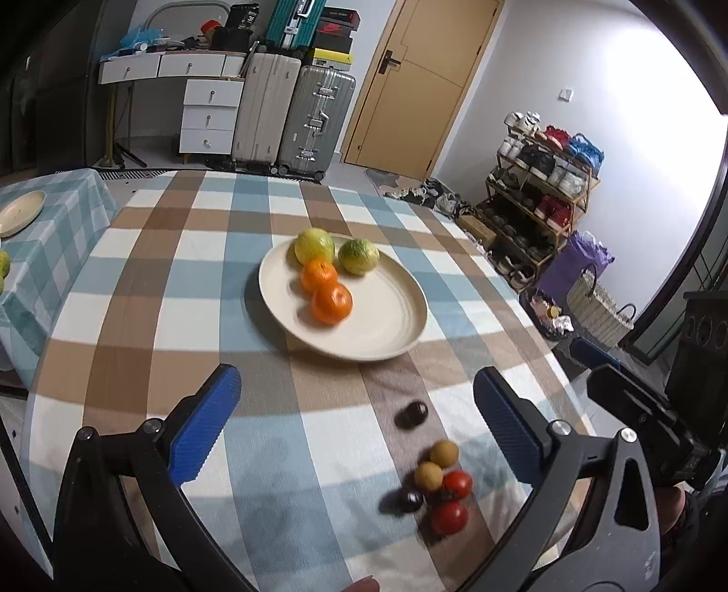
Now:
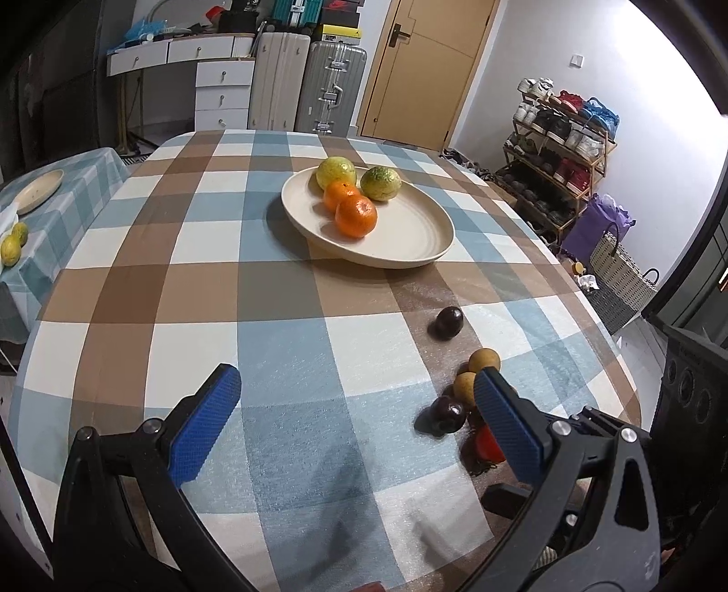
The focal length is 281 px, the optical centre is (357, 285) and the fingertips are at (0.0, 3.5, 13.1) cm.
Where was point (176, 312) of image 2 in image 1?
[164, 404]
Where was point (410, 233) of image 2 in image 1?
[385, 310]
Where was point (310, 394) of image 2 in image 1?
[290, 485]
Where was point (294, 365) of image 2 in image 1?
[275, 460]
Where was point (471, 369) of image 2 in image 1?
[432, 459]
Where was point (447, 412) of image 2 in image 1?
[407, 500]
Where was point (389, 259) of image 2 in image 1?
[362, 356]
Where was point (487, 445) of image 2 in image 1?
[441, 520]
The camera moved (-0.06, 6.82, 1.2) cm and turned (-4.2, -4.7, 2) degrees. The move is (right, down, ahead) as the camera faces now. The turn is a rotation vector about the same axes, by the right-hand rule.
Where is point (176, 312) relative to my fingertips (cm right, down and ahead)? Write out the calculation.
In image 1: (164, 404)
Lens distortion: too large to triangulate
Depth by eye ≈ 18.0 cm
Right of the camera ≈ -13.7 cm
Down from the camera ≈ 2.0 cm
Offset = (right, down, depth) - fingertips = (-13.7, 2.0, 18.0) - (0.0, 3.5, 13.1) = (-13.7, -1.5, 4.9) cm
Between the fingers? no
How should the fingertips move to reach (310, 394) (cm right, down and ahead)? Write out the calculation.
In image 1: (290, 485)
Lens distortion: too large to triangulate
Depth by eye ≈ 16.7 cm
Right of the camera ≈ -2.9 cm
Down from the camera ≈ 6.9 cm
Offset = (right, down, depth) - fingertips = (-2.9, 6.9, 16.7) - (0.0, 3.5, 13.1) = (-2.9, 3.4, 3.6) cm
Between the fingers? no
